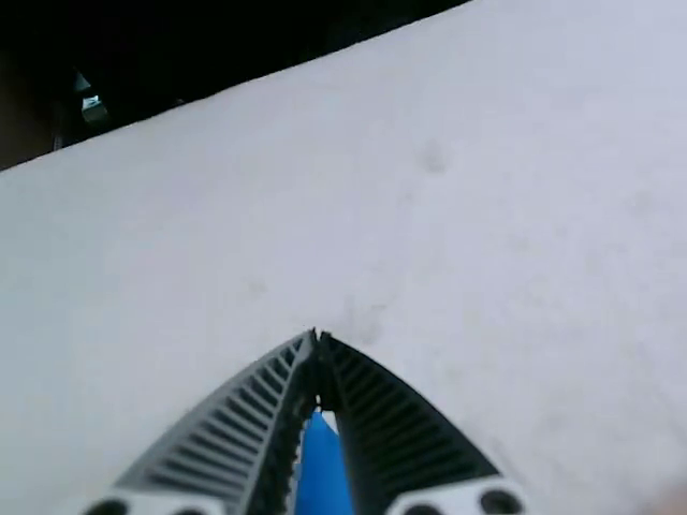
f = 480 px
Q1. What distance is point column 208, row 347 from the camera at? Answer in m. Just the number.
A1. 0.189

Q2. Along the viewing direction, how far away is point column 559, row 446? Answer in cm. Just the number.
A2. 14.7

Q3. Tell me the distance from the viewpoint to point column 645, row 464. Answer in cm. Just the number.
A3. 14.0

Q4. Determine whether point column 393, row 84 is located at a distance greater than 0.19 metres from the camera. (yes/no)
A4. yes

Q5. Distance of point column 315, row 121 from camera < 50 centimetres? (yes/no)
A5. yes

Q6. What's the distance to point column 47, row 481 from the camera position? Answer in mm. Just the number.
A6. 168

